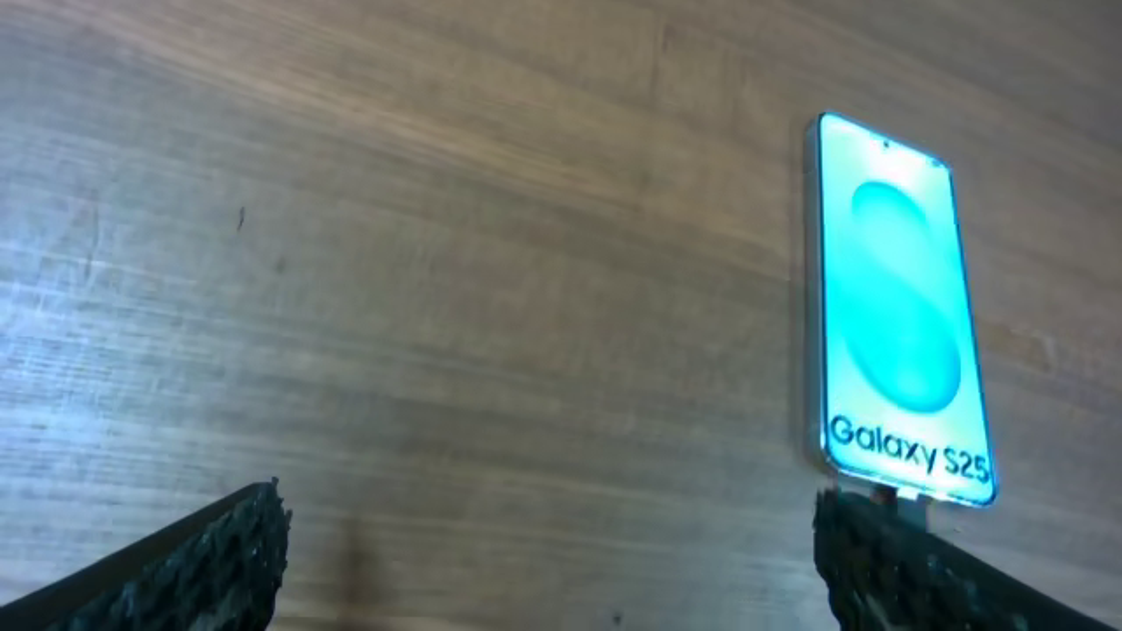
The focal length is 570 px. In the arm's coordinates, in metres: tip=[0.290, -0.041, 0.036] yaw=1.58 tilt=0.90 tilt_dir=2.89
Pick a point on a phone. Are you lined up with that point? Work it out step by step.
Phone: pixel (898, 402)
Where the gripper would land, going straight down: (495, 530)
Offset right in the image ~ 0.128 m
Offset up in the image ~ 0.041 m
Image right, in the arm's axes = (cos(yaw), sin(yaw)) = (cos(1.58), sin(1.58)) = (-0.009, 1.000)
Image up, in the arm's axes = (-sin(yaw), cos(yaw)) = (-1.000, -0.009)
Move = offset right * image right + offset up * image up = 0.128 * (-0.009, 1.000) + 0.041 * (-1.000, -0.009) = (-0.042, 0.128) m
New position = tip + move = (0.290, -0.041) + (-0.042, 0.128) = (0.248, 0.087) m
Distance to move = sqrt((-0.042)**2 + 0.128**2) = 0.135 m
Lined up (within 0.02 m)? 0.135 >= 0.02, so no
